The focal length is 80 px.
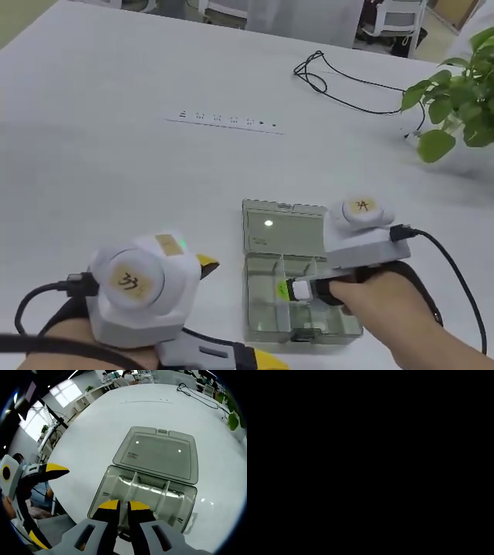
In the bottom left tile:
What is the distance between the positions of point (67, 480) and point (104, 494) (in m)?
0.192

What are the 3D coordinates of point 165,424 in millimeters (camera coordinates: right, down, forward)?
(129, -125, 208)

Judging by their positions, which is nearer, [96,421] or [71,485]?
[71,485]

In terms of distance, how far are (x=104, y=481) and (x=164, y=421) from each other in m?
0.249

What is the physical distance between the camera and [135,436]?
18.8 cm

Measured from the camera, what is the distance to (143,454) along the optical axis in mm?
159

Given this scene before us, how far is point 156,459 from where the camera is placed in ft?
0.479

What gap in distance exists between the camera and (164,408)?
245mm

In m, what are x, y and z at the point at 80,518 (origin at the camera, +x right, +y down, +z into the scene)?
(-0.121, 0.152, 0.168)

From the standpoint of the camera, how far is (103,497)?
14.6 centimetres

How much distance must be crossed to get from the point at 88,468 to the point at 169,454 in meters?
0.217

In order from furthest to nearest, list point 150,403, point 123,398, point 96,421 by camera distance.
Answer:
point 123,398, point 96,421, point 150,403

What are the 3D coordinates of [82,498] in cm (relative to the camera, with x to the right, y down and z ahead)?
(-11.7, 9.5, 19.4)

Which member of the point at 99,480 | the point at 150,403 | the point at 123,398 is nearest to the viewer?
the point at 99,480

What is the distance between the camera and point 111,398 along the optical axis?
0.489 metres

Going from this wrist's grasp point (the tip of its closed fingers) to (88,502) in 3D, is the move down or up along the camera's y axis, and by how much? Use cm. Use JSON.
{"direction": "down", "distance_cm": 3.8}

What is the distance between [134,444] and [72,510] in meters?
0.264

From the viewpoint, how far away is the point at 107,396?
57.6 cm

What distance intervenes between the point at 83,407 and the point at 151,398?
4657 millimetres

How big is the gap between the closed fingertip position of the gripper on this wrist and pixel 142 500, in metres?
0.039

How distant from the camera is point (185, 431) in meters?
0.174

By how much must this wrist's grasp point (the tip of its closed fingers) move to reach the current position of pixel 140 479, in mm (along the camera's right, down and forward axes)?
(28, -33, 28)

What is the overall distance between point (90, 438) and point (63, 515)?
309 millimetres

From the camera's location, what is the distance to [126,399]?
383 millimetres

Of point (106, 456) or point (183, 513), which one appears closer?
point (183, 513)

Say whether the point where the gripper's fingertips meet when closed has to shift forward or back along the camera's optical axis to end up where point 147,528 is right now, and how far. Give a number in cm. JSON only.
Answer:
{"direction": "back", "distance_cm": 7.3}

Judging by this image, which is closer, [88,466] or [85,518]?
[85,518]
